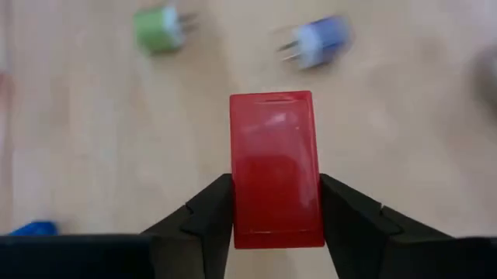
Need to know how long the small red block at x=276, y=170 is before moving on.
Approx. 63 mm.
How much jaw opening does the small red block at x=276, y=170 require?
Approx. 34 mm.
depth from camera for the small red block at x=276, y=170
Approx. 99 mm.
